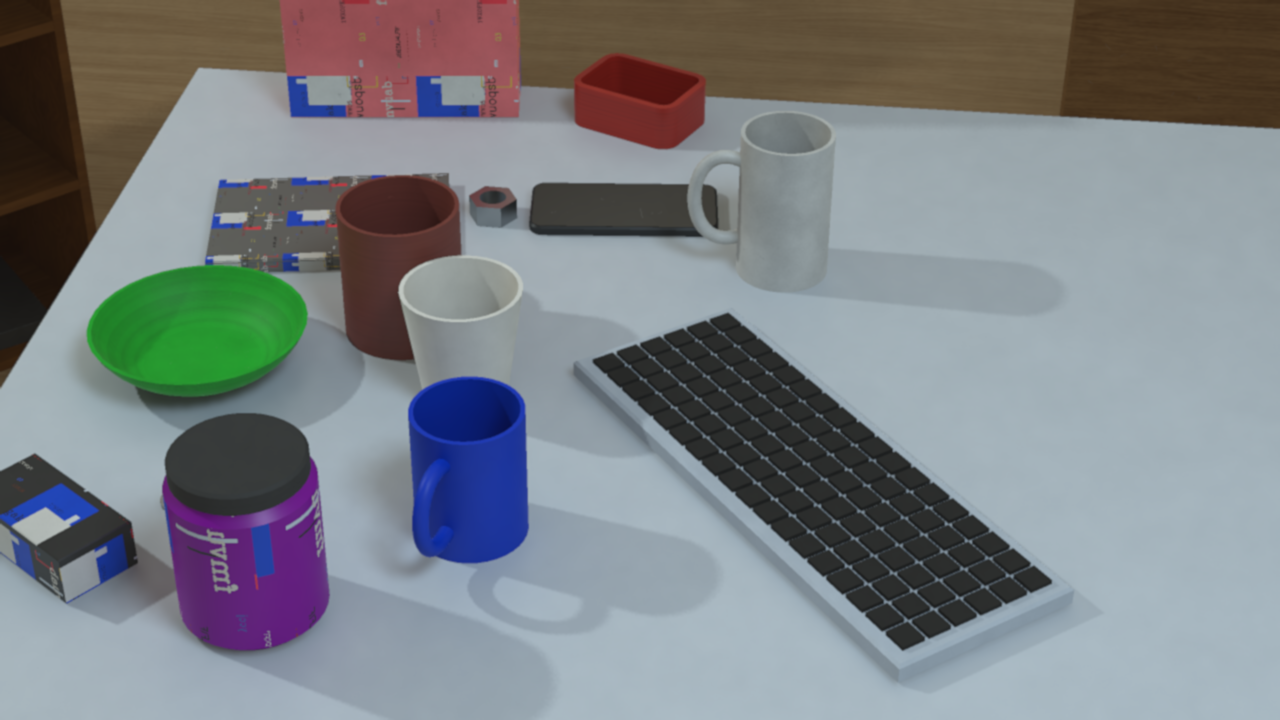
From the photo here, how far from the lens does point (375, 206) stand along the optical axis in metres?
1.489

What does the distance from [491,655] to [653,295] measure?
395 mm

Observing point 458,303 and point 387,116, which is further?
point 387,116

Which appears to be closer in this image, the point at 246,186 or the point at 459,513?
the point at 459,513

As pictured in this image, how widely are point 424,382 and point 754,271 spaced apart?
27.2 centimetres

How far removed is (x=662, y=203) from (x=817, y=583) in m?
0.461

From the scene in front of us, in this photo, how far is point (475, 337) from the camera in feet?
4.503

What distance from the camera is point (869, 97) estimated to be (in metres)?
3.237

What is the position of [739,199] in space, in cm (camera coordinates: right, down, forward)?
(7.1, -11.5, 153.5)

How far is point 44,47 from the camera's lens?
2499mm

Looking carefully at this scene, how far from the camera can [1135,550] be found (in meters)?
1.308

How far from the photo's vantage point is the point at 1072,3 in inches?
138.57

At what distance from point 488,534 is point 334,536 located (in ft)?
0.333

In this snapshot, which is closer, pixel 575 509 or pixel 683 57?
pixel 575 509

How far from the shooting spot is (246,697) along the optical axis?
1.195m

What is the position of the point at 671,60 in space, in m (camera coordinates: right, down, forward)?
(0.049, -0.467, 3.335)

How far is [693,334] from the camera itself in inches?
57.98

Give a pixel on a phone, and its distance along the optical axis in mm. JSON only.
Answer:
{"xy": [617, 209], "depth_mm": 1627}
